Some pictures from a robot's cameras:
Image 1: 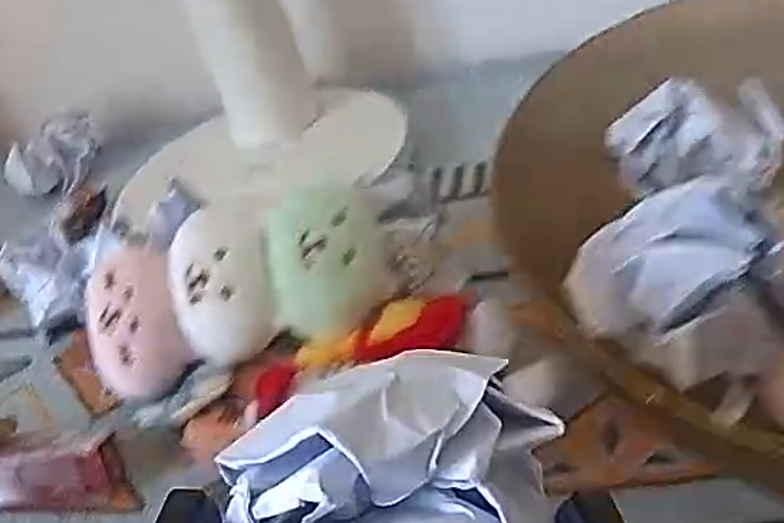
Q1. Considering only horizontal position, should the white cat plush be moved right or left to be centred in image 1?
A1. right

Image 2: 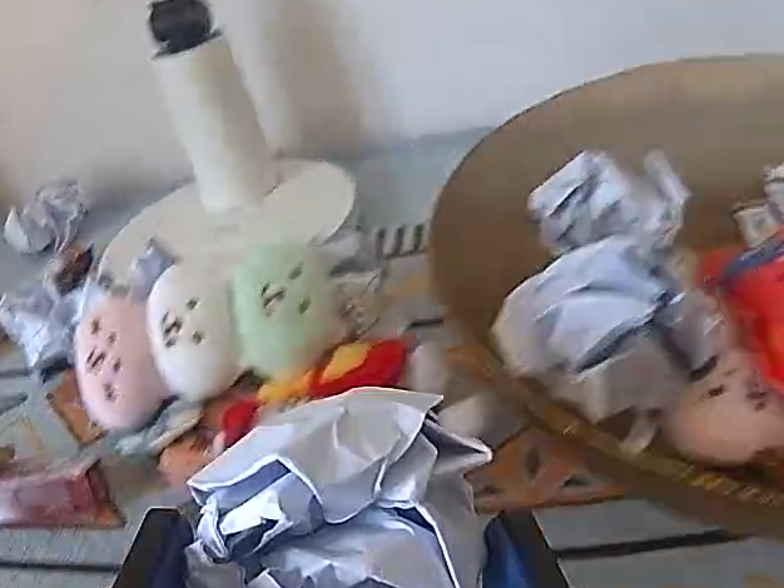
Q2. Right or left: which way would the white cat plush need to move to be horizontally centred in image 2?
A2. right

